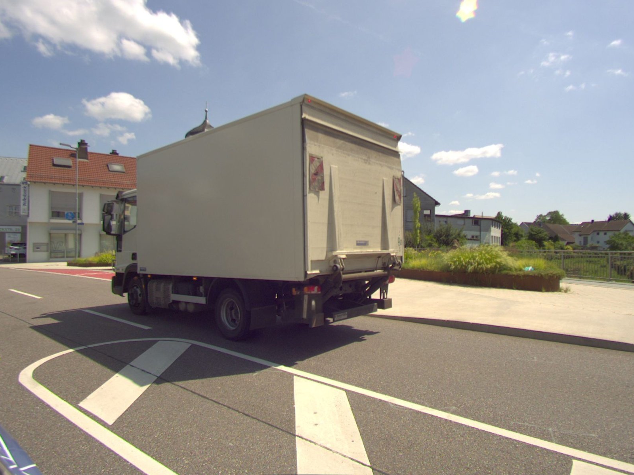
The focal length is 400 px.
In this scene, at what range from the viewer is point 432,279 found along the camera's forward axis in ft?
18.1

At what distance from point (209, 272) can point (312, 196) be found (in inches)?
86.0

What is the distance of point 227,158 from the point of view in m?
5.59

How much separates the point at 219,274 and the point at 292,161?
6.58 feet

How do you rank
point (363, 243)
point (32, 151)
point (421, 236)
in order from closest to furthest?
point (363, 243) → point (421, 236) → point (32, 151)

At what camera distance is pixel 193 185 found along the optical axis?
20.1 feet

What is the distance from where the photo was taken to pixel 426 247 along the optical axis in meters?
5.46

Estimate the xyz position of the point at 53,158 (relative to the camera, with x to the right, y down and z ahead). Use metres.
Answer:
(-21.98, -6.41, 32.53)

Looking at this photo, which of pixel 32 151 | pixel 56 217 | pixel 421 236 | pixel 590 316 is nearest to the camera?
pixel 421 236

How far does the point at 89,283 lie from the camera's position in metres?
14.4

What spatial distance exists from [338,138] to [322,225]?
0.96m

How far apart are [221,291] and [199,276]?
0.45 meters

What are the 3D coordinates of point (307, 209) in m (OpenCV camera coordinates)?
(-0.11, -0.32, 4.60)

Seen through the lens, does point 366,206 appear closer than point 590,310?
Yes

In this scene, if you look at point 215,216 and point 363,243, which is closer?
point 363,243

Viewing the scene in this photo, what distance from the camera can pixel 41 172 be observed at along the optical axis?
30163 mm

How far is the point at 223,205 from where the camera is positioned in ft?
18.5

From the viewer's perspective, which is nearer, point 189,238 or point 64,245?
point 189,238

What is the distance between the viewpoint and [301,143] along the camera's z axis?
15.3ft

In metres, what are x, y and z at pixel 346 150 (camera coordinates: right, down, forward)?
(0.31, -0.91, 4.24)

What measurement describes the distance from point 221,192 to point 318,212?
182 centimetres

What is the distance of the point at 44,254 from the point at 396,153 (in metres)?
33.2

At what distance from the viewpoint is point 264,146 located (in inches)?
200
